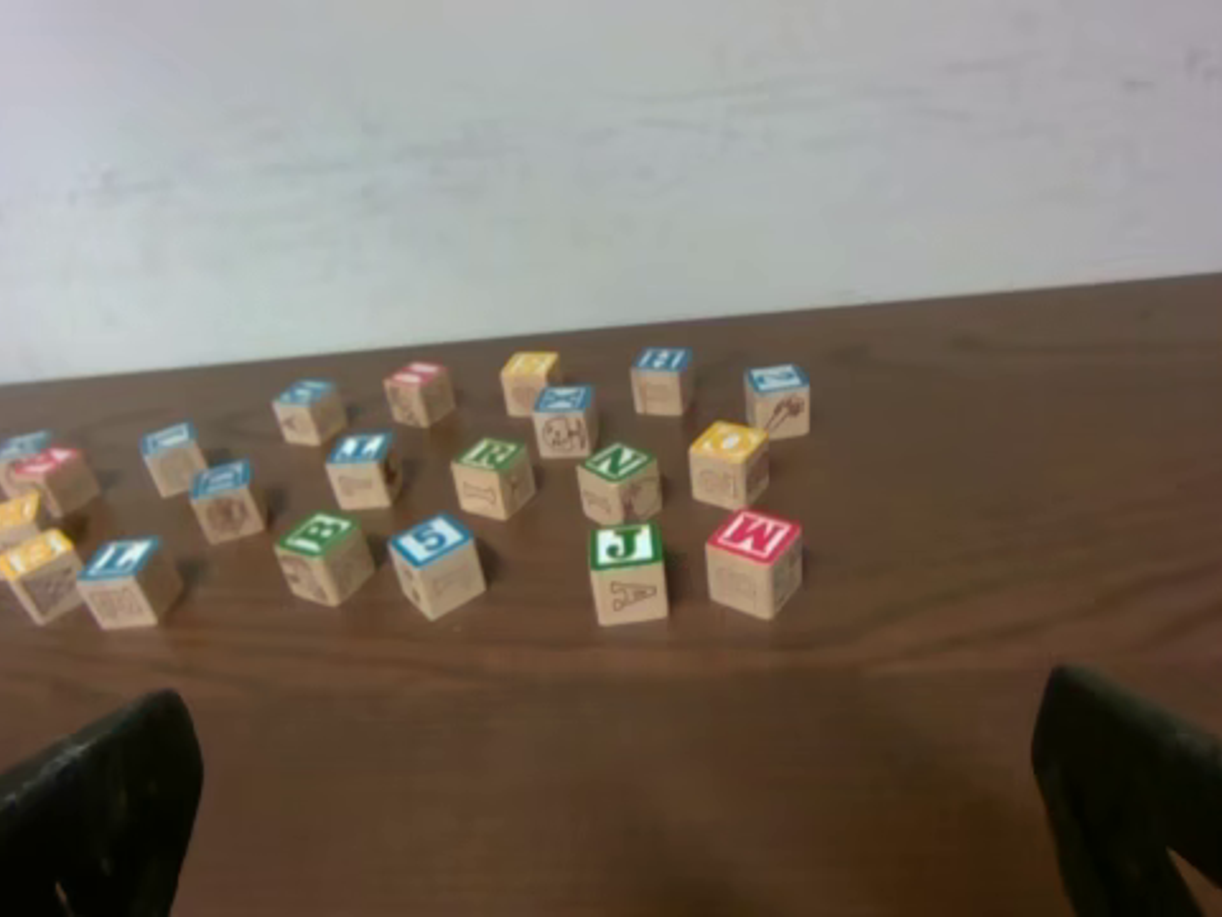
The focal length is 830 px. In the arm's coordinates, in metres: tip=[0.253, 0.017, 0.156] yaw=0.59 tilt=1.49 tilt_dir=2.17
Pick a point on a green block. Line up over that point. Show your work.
Green block: at (625, 546)
Where the gripper would land: below the picture
Offset right in the picture ≈ -0.008 m
Offset up in the picture ≈ 0.213 m
Picture right, in the arm's axes = (cos(yaw), sin(yaw)) = (cos(0.59), sin(0.59)) = (0.831, 0.556)
Picture up, in the arm's axes = (-sin(yaw), cos(yaw)) = (-0.556, 0.831)
Move = offset right · picture right + offset up · picture up = -0.008 · (0.831, 0.556) + 0.213 · (-0.556, 0.831) = (-0.125, 0.173) m
New position = tip + move = (0.253, 0.017) + (-0.125, 0.173) = (0.128, 0.190) m
Length of the move = √((-0.125)² + 0.173²) = 0.213 m
Lined up before the move (within 0.02 m)? 0.213 ≥ 0.02, so no
